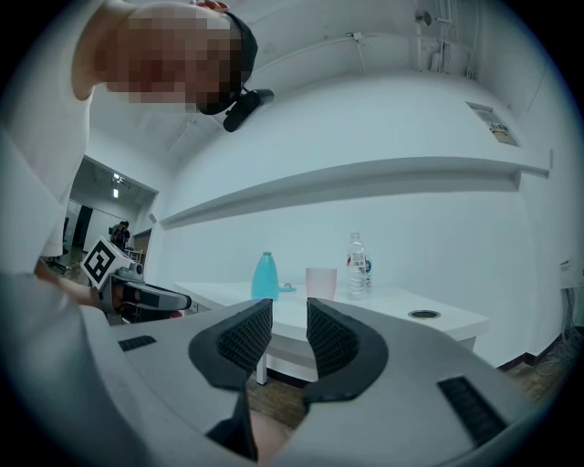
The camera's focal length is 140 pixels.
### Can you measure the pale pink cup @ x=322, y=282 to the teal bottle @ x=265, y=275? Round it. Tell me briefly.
About 0.17 m, straight-line.

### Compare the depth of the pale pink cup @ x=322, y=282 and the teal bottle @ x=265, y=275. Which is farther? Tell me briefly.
I'd go with the teal bottle.

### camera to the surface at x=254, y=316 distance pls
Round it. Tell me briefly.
About 0.08 m from the camera.

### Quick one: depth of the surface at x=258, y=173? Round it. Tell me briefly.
It's 1.11 m away.

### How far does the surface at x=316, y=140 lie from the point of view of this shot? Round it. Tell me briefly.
Roughly 0.94 m.

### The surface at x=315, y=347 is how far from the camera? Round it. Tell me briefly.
I'd estimate 0.09 m.

